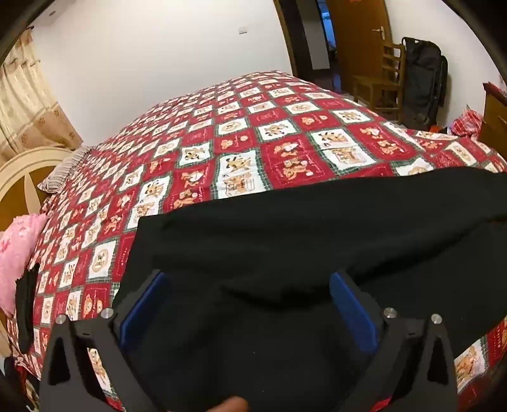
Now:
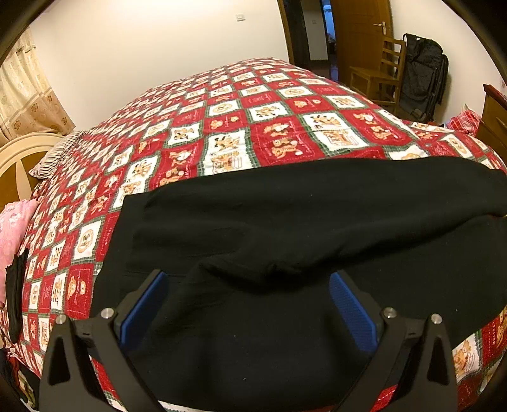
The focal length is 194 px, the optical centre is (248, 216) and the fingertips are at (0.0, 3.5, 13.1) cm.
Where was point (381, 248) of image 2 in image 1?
[388, 266]
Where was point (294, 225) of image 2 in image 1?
[307, 247]
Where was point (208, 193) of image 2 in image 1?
[223, 217]
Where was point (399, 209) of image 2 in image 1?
[406, 226]
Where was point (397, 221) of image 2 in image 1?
[405, 239]
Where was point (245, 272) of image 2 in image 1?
[260, 292]
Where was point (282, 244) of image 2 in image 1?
[297, 267]
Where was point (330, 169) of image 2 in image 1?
[340, 189]
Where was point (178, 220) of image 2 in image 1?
[195, 244]
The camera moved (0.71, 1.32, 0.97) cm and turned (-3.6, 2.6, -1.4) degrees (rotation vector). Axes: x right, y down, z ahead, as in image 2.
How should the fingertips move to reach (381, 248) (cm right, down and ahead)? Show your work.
Same point in image 1: (388, 266)
Lens distortion: too large to triangulate
Depth by eye ~ 14.7 cm
Right of the camera ~ 12.3 cm
Down from the camera ~ 3.0 cm
From the fingertips = (right, down, depth) - fingertips = (12.3, 3.0, 14.7) - (0.0, 3.5, 13.1) = (12.3, -0.5, 1.6) cm
Between the fingers? no
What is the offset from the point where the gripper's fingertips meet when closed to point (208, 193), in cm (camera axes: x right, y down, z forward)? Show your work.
Same point in image 1: (223, 217)
Lens distortion: small
Corrected for the turn = (223, 217) rotated by (3.6, -2.6, 1.4) degrees = (214, 204)
Parallax in y = 204 - 193 = 11 px
Pixels from centre = 204 - 216 = -12 px
Depth = (focal length * move down - pixels from centre * move ahead) / parallax = (194 * 1.32 - (-12) * 0.97) / 11 = (256.08 - (-11.64)) / 11 = 267.72 / 11 = 24.3 cm
Right of the camera = (x - centre x) * depth / focal length = (208 - 248) * 24.3 / 194 = -5.0 cm
Down from the camera = (y - centre y) * depth / focal length = (193 - 216) * 24.3 / 194 = -2.9 cm
From the fingertips = (right, down, depth) - fingertips = (-5.0, -2.9, 24.3) - (0.0, 3.5, 13.1) = (-5.0, -6.4, 11.2) cm
Between the fingers? no
